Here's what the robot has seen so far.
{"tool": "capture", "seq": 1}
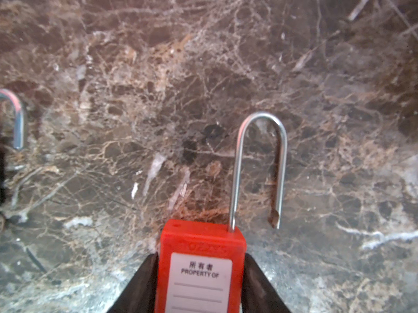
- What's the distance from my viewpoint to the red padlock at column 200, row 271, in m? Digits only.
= 0.076
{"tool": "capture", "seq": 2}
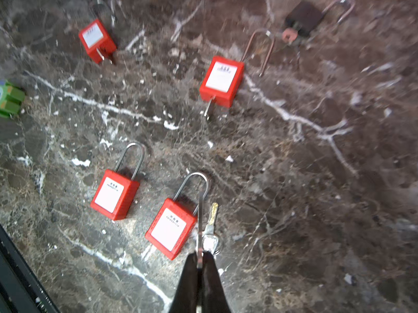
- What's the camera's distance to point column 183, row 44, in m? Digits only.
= 0.250
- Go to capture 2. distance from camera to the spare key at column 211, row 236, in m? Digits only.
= 0.188
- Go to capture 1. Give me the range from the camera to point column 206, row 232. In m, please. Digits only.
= 0.083
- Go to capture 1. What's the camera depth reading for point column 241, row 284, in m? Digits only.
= 0.077
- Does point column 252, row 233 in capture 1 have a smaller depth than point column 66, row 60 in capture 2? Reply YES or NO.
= YES.
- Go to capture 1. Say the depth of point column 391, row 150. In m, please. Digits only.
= 0.105
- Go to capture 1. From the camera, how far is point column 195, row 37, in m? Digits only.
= 0.098
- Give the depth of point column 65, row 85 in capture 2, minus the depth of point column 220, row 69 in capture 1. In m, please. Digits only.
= 0.169
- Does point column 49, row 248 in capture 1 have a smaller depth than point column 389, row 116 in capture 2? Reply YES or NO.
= YES.
